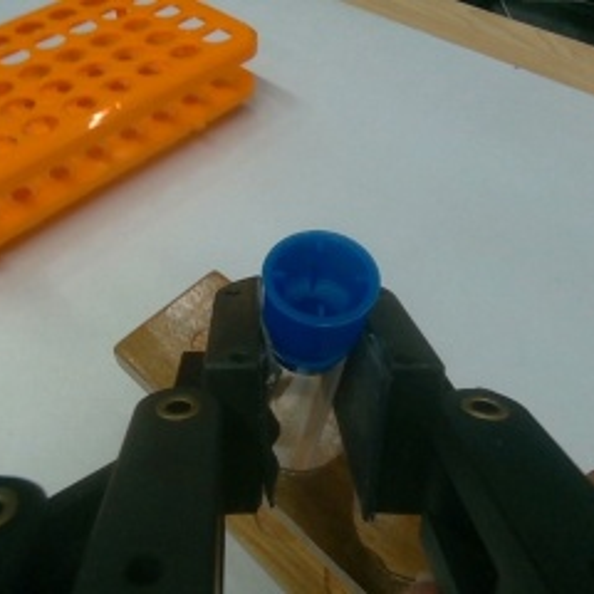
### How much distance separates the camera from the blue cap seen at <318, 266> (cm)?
about 8.5 cm

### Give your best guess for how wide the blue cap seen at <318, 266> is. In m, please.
about 0.016 m

